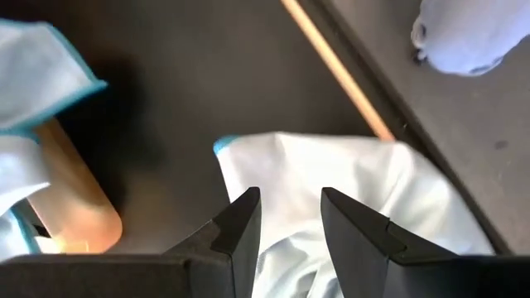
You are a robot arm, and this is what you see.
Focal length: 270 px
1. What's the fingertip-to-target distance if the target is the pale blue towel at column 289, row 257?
9.9 centimetres.
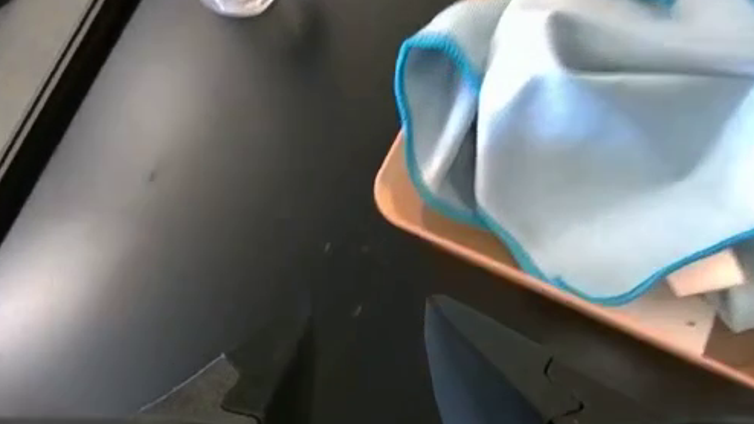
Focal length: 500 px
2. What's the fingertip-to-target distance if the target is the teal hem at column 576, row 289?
11.0 centimetres.
